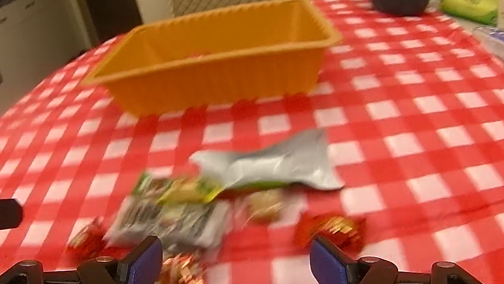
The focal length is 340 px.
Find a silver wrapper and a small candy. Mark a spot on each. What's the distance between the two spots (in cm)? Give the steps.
Silver wrapper: at (274, 164), depth ≈ 25.6 cm
Small candy: at (187, 273), depth ≈ 20.3 cm
Gap across the image ≈ 8.9 cm
Depth gap = 25.6 − 20.3 = 5.3 cm
Straight-line distance = √(gap across the image² + depth gap²) = √(8.9² + 5.3²) = 10.4 cm
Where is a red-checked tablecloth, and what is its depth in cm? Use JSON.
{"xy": [444, 164], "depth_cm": 24.9}
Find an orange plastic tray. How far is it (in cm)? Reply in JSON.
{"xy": [219, 72], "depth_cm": 34.3}
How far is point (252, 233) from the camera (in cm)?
23.7
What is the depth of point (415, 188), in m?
0.237
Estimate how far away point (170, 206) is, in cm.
24.1
